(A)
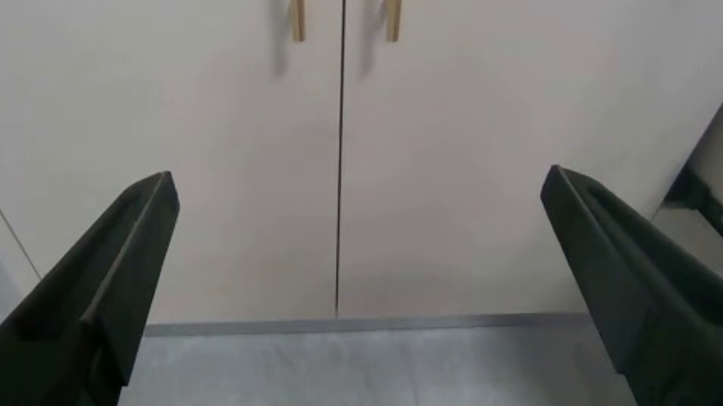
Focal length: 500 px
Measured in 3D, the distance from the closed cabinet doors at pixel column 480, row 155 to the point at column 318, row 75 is 0.21 meters.
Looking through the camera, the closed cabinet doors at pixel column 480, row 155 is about 0.57 meters away.
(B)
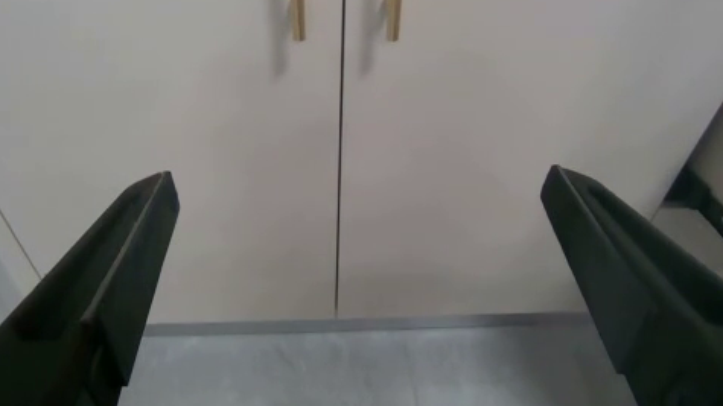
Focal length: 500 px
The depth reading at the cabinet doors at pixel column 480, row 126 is 0.54 meters.
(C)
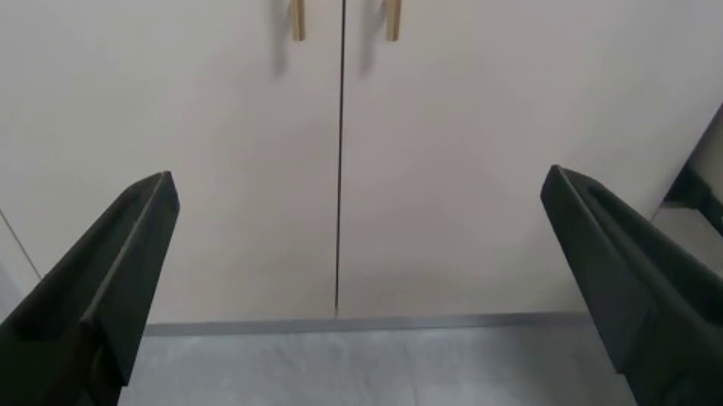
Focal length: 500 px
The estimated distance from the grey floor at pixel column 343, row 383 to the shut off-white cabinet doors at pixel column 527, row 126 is 0.52 meters.
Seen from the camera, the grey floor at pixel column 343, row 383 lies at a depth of 0.82 meters.
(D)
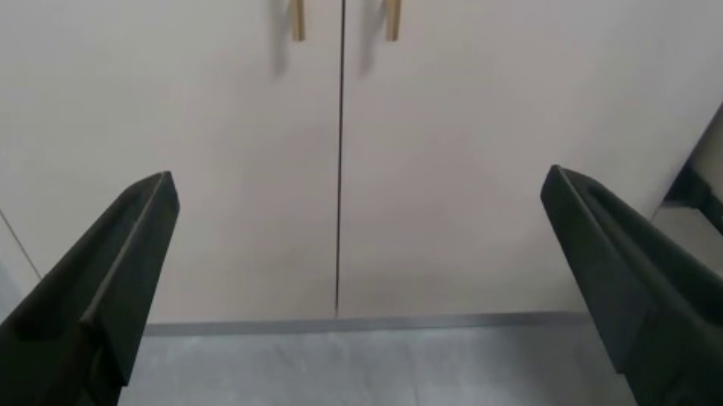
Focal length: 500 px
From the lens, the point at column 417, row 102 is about 0.51 meters away.
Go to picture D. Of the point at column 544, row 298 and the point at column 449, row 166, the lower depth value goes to the point at column 449, row 166.
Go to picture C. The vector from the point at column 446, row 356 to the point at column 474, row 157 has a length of 0.44 meters.
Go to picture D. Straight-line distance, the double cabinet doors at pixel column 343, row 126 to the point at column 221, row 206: 0.18 meters.
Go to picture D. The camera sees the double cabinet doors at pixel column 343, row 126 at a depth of 0.52 meters.
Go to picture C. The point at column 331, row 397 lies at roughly 0.81 meters from the camera.
